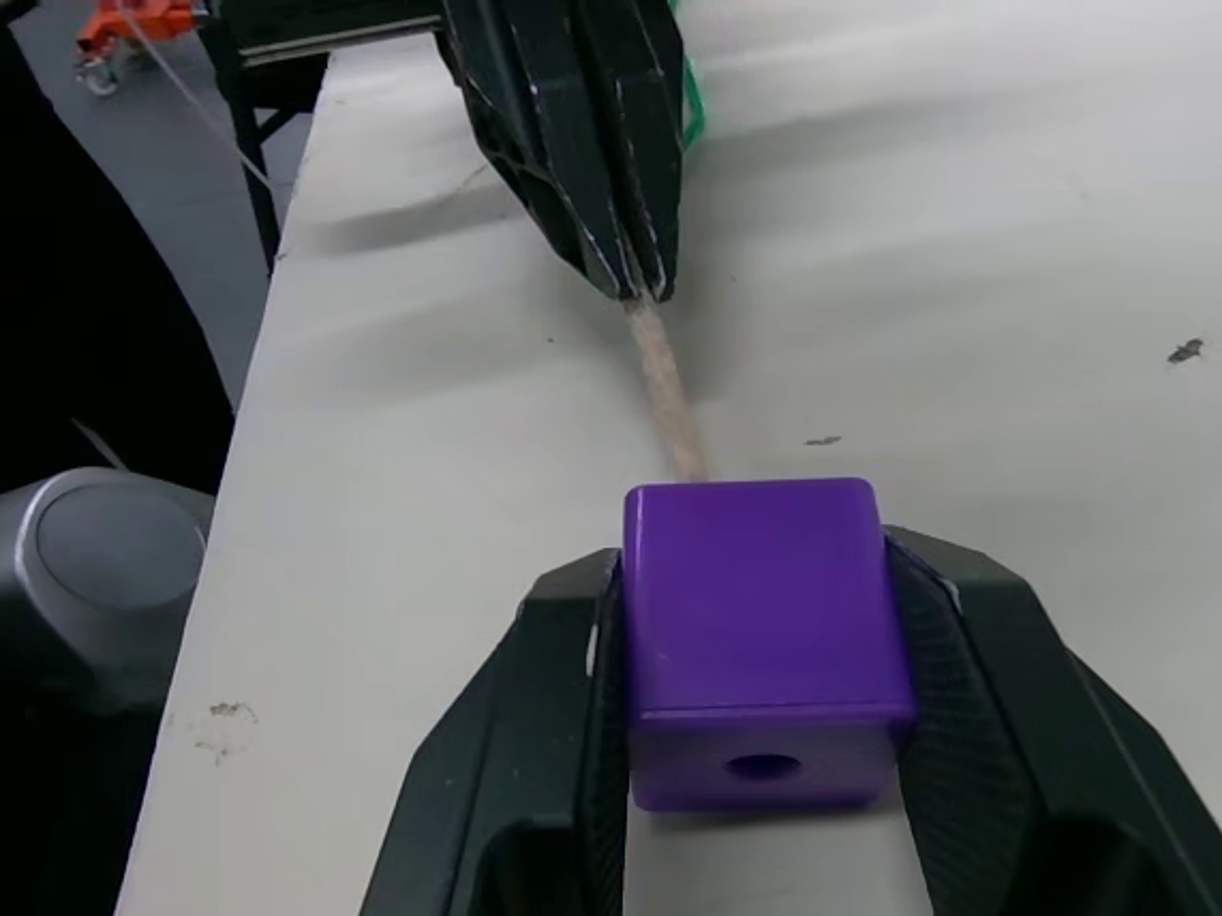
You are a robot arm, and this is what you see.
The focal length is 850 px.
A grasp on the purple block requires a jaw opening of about 0.03 meters.
